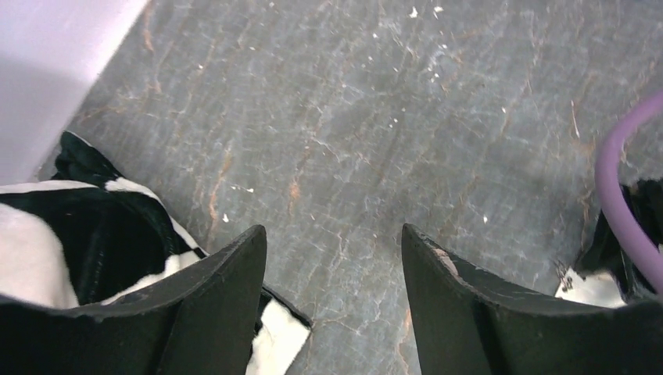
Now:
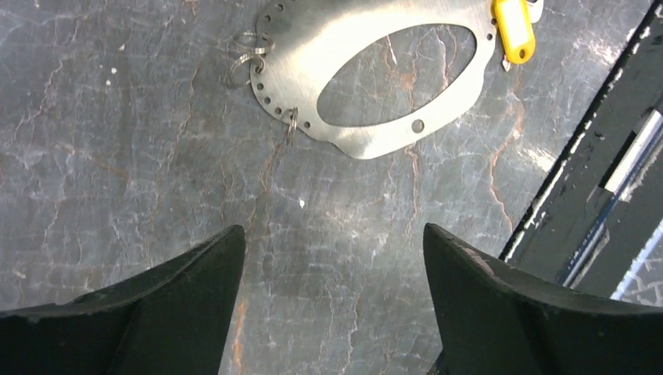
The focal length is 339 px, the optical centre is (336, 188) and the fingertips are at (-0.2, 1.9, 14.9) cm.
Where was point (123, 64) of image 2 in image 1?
[401, 118]
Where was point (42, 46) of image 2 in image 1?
[368, 106]
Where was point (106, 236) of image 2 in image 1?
[360, 208]
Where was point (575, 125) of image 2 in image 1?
out of view
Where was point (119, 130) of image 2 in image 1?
[387, 150]
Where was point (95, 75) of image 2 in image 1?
[386, 121]
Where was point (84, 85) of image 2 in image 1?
[379, 125]
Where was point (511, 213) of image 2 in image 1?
out of view
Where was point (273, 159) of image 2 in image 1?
[472, 185]
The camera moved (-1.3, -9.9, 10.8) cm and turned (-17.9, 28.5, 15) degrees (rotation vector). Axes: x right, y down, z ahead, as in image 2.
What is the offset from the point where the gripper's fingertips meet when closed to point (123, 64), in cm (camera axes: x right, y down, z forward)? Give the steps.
In image 1: (401, 118)
Lens distortion: small
Without the rotation = (401, 118) rotated by (17.9, -28.5, -15) degrees = (185, -5)
Parallax in y = -5 - 64 = -69 px
Pixels from centre = -5 - 188 = -193 px
Depth = (focal length × move down - pixels from centre × move ahead) / parallax = (339 × (-9.9) - (-193) × 10.8) / (-69) = (-3356.1 - (-2084.4)) / (-69) = -1271.7 / (-69) = 18.4 cm
Right of the camera = (x - centre x) × depth / focal length = (123 - 336) × 18.4 / 339 = -11.6 cm
Down from the camera = (y - centre y) × depth / focal length = (64 - 188) × 18.4 / 339 = -6.7 cm
From the fingertips = (right, down, depth) - fingertips = (-11.6, -6.7, 18.4) - (-0.2, 1.9, 14.9) = (-11.4, -8.6, 3.5) cm
Between the fingers? no
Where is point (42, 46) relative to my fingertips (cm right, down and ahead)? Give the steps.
In image 1: (368, 106)
Lens distortion: small
Without the rotation = (368, 106) rotated by (17.9, -28.5, -15) degrees = (136, -19)
Parallax in x = 136 - 42 = 94 px
Pixels from centre = 136 - 336 = -200 px
Depth = (focal length × move right - pixels from centre × move ahead) / parallax = (339 × (-1.3) - (-200) × 10.8) / 94 = (-440.7 - (-2160)) / 94 = 1719.3 / 94 = 18.3 cm
Right of the camera ≈ -16.1 cm
Down from the camera ≈ -7.8 cm
From the fingertips = (right, down, depth) - fingertips = (-16.1, -7.8, 18.3) - (-0.2, 1.9, 14.9) = (-15.9, -9.7, 3.4) cm
Between the fingers? no
